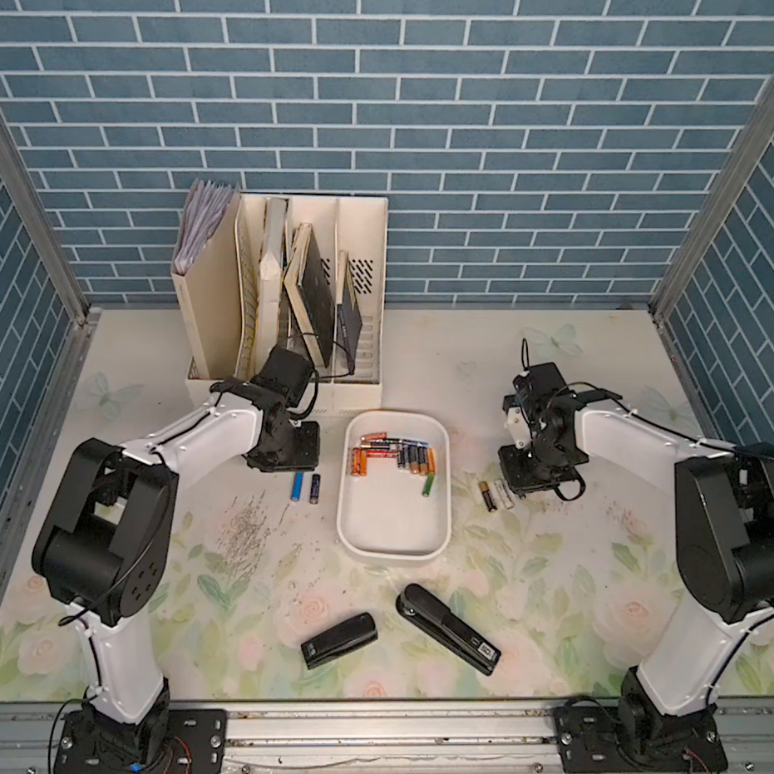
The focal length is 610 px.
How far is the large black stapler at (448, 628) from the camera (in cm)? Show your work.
Edge pixels: (397, 592), (500, 664)
Actual span: about 15.7 cm
Span in the image = sqrt((500 - 397)^2 + (664 - 592)^2) = 126 px
Distance from the camera = focal length * actual span / span in the image = 610 * 15.7 / 126 = 76.0 cm
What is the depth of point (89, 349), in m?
1.178
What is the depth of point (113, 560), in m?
0.499
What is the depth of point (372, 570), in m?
0.894
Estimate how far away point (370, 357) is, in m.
1.158
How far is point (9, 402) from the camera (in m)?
1.030
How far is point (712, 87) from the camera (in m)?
0.936
